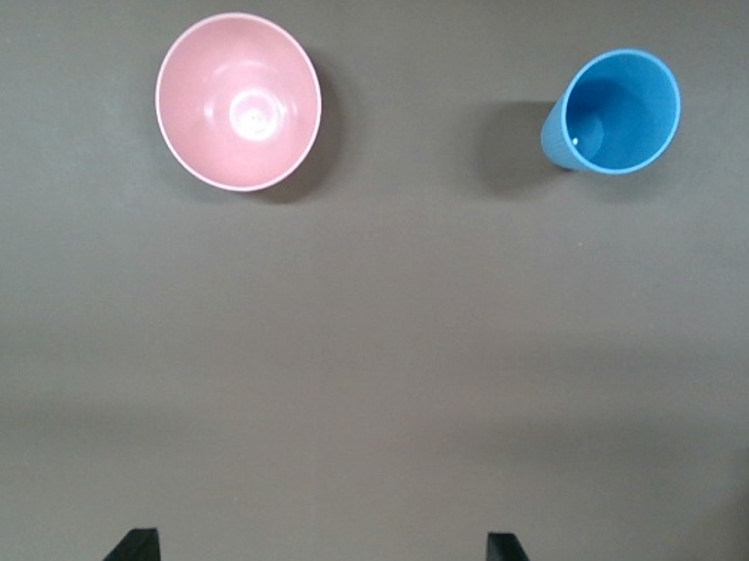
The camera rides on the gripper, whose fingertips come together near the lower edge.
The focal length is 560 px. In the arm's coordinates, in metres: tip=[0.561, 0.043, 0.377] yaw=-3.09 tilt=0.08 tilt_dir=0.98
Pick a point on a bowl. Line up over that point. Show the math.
Bowl: pixel (238, 85)
Where the gripper would land: (369, 333)
Error right in the picture ~ -0.110 m
Error up in the picture ~ 0.224 m
Picture right, in the arm's axes = (cos(yaw), sin(yaw)) = (cos(-3.09), sin(-3.09)) = (-0.999, -0.052)
Picture up, in the arm's axes = (-sin(yaw), cos(yaw)) = (0.052, -0.999)
Move = error right * picture right + error up * picture up = -0.110 * (-0.999, -0.052) + 0.224 * (0.052, -0.999) = (0.122, -0.218) m
Target = tip + move = (0.561, 0.043) + (0.122, -0.218) = (0.683, -0.175) m
Distance to move = sqrt(0.122**2 + (-0.218)**2) = 0.250 m
Lined up before the move (within 0.02 m)? 0.250 >= 0.02, so no
